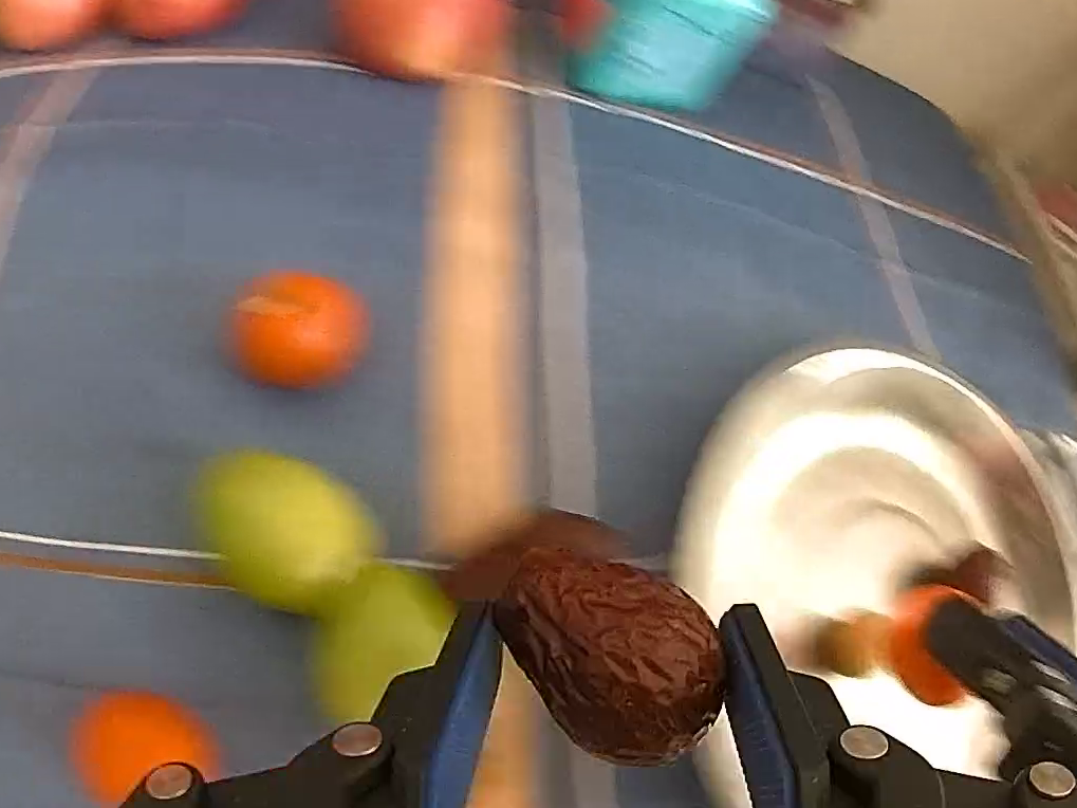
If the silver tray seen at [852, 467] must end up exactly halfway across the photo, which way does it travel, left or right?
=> left
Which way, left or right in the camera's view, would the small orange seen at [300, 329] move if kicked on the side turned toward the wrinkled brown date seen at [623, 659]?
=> left
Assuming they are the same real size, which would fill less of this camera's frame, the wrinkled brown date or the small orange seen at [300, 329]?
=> the small orange
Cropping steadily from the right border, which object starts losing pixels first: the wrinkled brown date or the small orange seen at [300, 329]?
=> the wrinkled brown date
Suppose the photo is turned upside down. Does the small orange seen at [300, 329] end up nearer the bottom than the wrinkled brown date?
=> yes
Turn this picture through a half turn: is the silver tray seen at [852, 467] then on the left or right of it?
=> left
